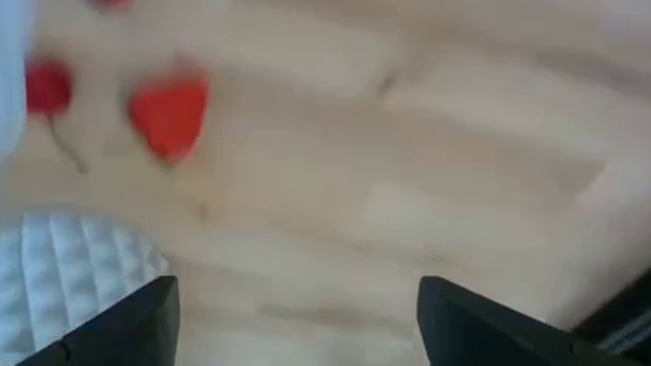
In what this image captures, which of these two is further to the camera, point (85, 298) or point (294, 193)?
point (294, 193)

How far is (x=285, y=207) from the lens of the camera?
0.878 ft

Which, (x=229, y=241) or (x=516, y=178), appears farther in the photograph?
(x=229, y=241)

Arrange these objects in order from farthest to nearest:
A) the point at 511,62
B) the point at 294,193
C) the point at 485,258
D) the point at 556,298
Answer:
the point at 556,298
the point at 485,258
the point at 294,193
the point at 511,62

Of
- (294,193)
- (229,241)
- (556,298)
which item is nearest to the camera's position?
(294,193)

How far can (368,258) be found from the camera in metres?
0.30

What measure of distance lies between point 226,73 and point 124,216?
0.359 feet

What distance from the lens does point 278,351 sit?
1.206ft

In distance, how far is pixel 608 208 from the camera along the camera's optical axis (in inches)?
11.05

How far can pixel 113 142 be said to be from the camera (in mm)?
231

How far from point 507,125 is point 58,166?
0.22m

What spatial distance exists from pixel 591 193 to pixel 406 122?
4.45 inches

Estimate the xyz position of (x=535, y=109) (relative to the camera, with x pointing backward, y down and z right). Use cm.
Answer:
(-23.5, -3.3, 9.3)

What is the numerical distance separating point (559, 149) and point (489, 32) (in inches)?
3.07

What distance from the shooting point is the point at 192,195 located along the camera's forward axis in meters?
0.26

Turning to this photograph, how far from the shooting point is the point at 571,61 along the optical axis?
22.1 centimetres

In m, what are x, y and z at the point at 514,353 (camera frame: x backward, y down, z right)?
(-0.078, 0.026, 0.029)

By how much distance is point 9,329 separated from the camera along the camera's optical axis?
19.2 centimetres

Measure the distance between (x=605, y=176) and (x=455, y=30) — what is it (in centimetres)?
12.1

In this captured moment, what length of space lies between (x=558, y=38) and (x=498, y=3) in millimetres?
32

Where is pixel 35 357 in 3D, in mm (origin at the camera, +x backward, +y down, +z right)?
(-62, 24, -40)

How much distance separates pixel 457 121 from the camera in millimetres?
237
